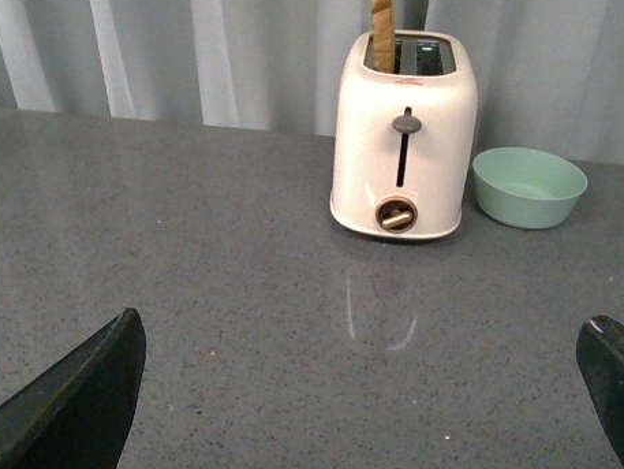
Operator: Quick one: point (139,137) or point (201,287), which is farther out from the camera?
Robot: point (139,137)
Operator: camera to point (163,103) distance pls
Answer in cm.
Robot: 80.1cm
Operator: Point (56,337) vs point (527,423), which is nearer the lens?
Robot: point (527,423)
